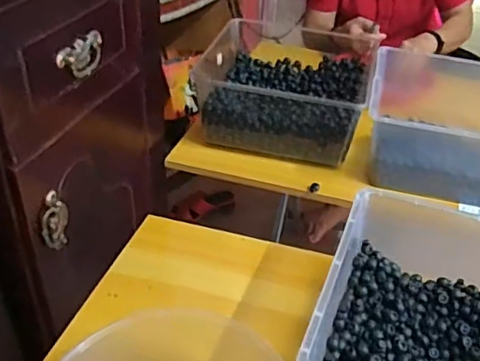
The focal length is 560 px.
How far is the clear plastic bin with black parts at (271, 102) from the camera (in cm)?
106.9
